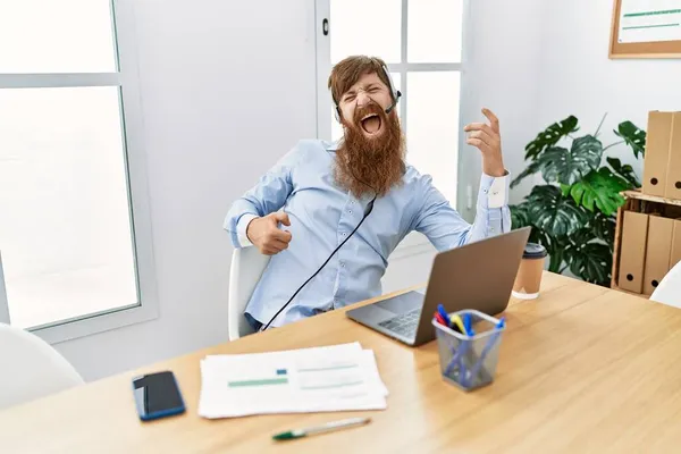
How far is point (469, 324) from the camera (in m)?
1.11
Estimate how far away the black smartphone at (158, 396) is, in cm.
103.8
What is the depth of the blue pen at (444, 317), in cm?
112.8
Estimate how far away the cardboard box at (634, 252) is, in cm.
279.1
